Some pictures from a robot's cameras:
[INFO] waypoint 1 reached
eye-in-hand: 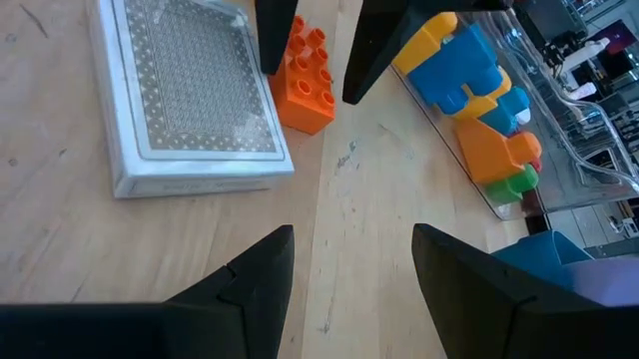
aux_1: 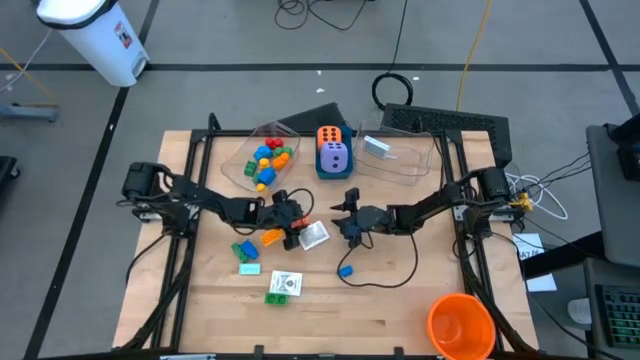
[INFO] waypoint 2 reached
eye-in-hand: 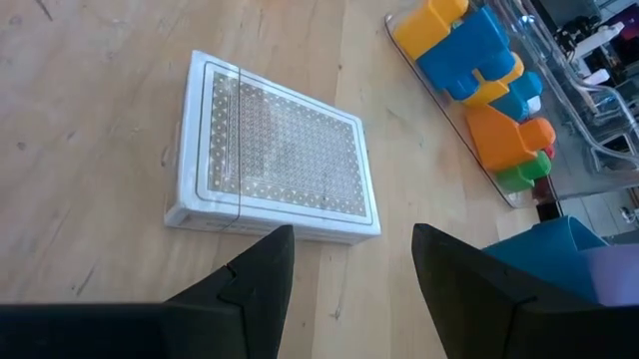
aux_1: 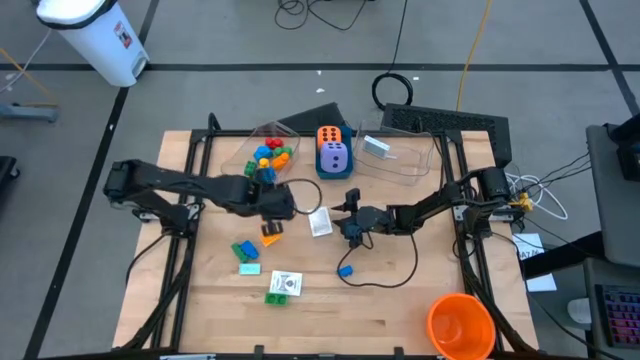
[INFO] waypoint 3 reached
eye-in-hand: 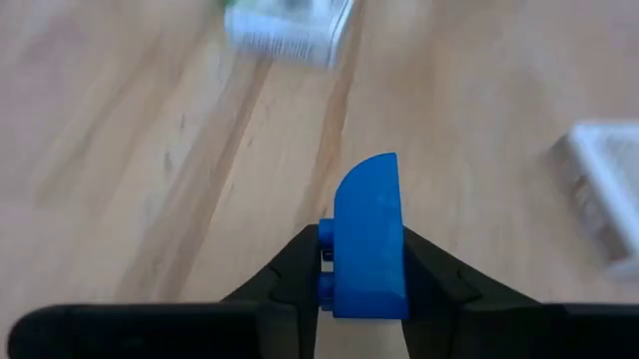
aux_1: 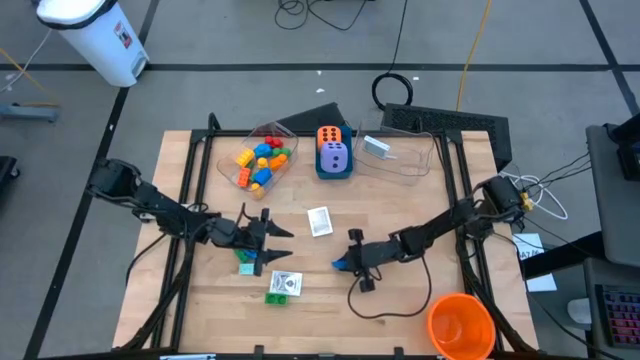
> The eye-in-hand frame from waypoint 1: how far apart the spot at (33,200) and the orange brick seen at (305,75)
The vector from the spot at (33,200) to the orange brick seen at (305,75) has a length of 126 mm.
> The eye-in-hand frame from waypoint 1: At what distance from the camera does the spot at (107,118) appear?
In camera coordinates, the spot at (107,118) has a depth of 113 mm.
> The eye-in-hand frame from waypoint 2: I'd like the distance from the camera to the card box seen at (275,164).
The card box seen at (275,164) sits 128 mm from the camera.
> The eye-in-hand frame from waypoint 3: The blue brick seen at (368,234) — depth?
The distance between the camera and the blue brick seen at (368,234) comes out to 92 mm.
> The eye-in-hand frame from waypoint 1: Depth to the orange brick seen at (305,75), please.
The scene depth at the orange brick seen at (305,75) is 171 mm.
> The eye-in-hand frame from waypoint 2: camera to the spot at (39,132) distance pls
In camera coordinates, the spot at (39,132) has a depth of 97 mm.
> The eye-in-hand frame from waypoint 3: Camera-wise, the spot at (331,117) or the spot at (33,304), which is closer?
Of the spot at (331,117) and the spot at (33,304), the one in front from the camera's view is the spot at (33,304).
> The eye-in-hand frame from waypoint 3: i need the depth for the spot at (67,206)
From the lens, the spot at (67,206) is about 137 mm away.
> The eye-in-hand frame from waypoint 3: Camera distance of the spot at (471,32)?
Seen from the camera, the spot at (471,32) lies at a depth of 213 mm.
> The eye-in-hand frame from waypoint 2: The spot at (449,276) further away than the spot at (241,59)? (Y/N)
N.
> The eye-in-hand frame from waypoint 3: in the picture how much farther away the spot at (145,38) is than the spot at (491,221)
The depth of the spot at (145,38) exceeds that of the spot at (491,221) by 50 mm.
